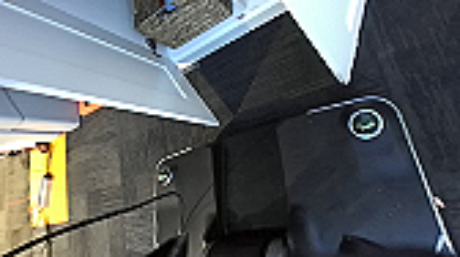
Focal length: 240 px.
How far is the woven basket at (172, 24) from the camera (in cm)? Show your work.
Physical size ~ 29.6 cm
Opposite edges: (135, 24), (217, 24)
Size in the image = 217 - 135 = 82 px
Depth = focal length * physical size / size in the image = 240 * 29.6 / 82 = 86.6 cm
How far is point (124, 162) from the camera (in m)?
1.261
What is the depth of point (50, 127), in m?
1.444
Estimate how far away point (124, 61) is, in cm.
74.6
